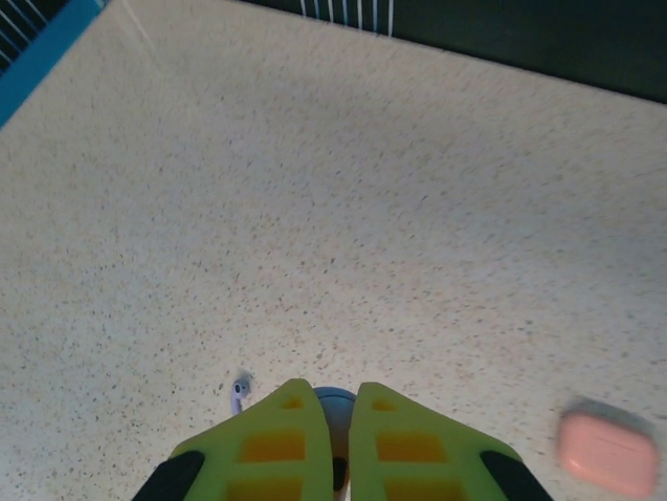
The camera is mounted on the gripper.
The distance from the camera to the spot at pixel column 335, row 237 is 0.376 m.
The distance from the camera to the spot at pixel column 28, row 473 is 0.328 m.
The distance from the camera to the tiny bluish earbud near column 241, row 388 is 0.323 m.
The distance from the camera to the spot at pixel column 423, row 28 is 0.439 m.
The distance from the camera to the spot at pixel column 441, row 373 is 0.321 m.
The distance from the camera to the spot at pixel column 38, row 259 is 0.405 m.
